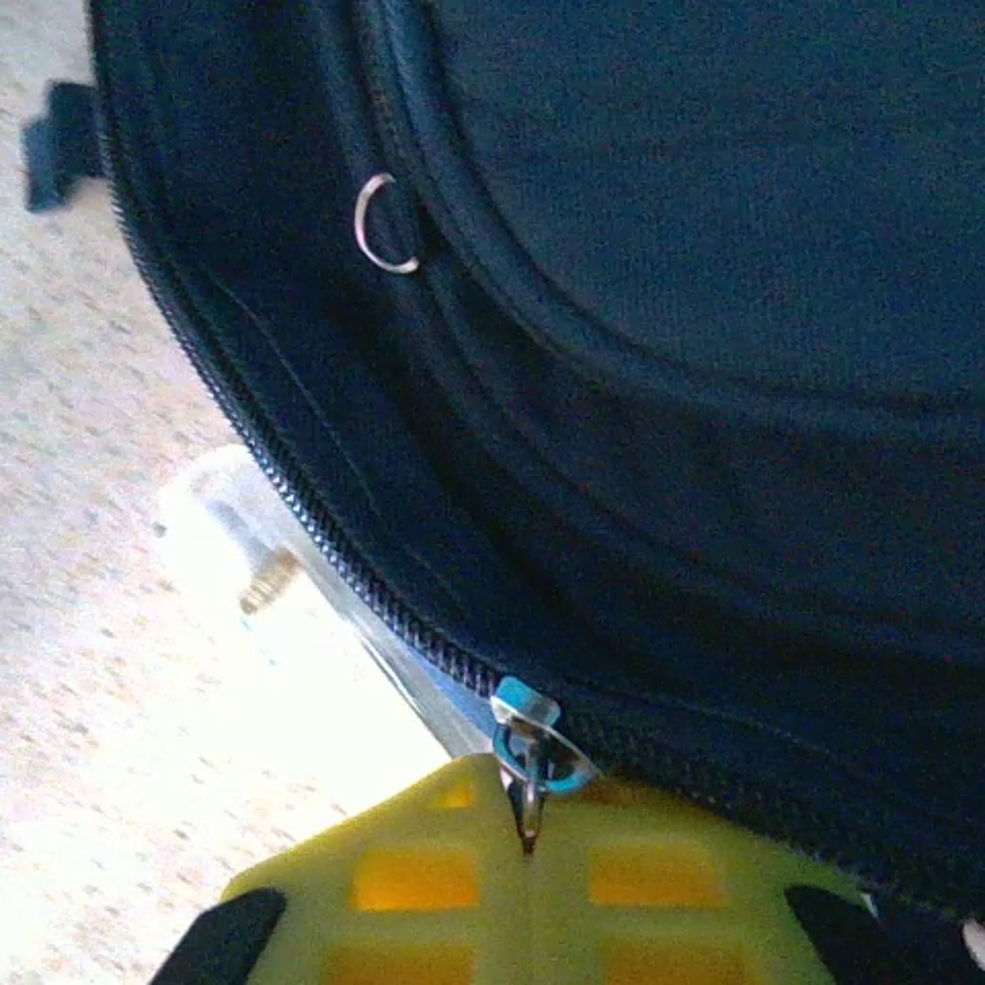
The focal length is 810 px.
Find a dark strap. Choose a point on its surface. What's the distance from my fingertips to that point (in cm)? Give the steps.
Where the fingertips would meet: at (532, 799), depth ≈ 9.3 cm
Dark strap: at (62, 154), depth ≈ 23.2 cm
Ahead = object depth - fingertip depth = 23.2 - 9.3 = 13.9 cm
Right of the fingertips ≈ -13.5 cm
Down from the fingertips ≈ -13.6 cm
Straight-line distance = √(ahead² + right² + down²) = √(13.9² + (-13.5)² + (-13.6)²) = 23.7 cm
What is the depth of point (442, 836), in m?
0.071
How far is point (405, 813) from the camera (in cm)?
7.6
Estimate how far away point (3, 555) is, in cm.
25.8
